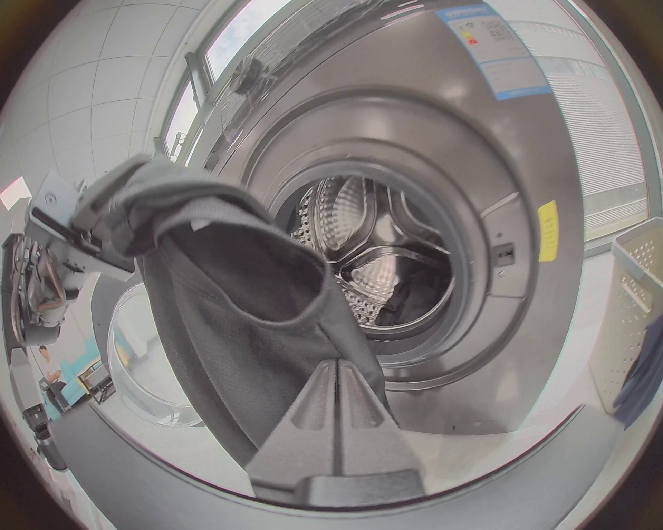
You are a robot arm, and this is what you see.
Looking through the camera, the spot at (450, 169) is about 5.2 in away.
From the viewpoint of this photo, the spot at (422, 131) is 5.0 in away.
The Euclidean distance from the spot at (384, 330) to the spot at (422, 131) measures 12.8 in.
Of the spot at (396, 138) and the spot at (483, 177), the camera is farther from the spot at (396, 138).
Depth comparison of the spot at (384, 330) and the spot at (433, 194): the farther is the spot at (384, 330).
